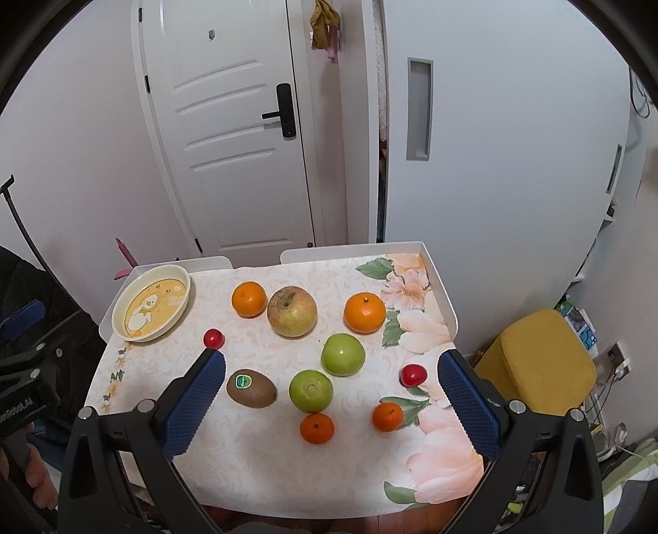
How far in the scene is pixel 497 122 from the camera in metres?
0.341

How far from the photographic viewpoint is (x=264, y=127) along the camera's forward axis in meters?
1.003

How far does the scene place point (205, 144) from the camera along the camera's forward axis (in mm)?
1029

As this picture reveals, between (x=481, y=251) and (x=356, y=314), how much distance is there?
0.444 meters

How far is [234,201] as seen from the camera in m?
1.274

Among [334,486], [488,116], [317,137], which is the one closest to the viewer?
[334,486]

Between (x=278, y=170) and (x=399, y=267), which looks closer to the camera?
(x=399, y=267)

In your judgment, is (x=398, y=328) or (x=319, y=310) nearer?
(x=398, y=328)

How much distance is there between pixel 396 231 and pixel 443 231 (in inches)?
4.56

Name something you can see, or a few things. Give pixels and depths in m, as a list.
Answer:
- yellowish apple (292, 311): 0.329 m
- white cabinet (473, 123): 0.351 m
- yellow stool (539, 362): 0.563 m
- cloth-covered table (255, 464): 0.231 m
- white door (230, 136): 1.017 m
- yellow plate (150, 303): 0.427 m

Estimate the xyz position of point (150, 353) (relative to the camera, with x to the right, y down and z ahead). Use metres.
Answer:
(-0.315, 0.128, 0.349)

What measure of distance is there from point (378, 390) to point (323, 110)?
44.61 inches

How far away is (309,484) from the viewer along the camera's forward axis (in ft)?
0.700

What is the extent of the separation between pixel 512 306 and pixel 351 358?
81.0 cm

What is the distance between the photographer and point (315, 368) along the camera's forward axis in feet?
1.073

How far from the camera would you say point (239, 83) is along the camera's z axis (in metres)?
0.834

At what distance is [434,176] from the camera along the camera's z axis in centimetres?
43.3

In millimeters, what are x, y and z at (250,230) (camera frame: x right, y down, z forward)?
(-468, -296, 1418)
